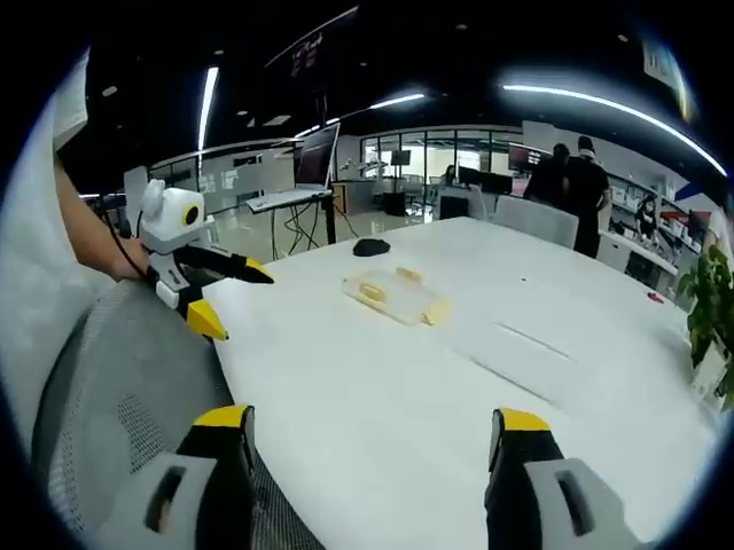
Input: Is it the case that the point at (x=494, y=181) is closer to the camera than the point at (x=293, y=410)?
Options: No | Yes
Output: No
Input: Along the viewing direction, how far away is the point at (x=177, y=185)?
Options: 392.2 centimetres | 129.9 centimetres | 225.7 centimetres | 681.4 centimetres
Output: 392.2 centimetres
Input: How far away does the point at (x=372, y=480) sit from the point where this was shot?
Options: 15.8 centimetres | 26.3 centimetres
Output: 15.8 centimetres
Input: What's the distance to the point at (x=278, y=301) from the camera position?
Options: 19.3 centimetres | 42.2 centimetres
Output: 42.2 centimetres
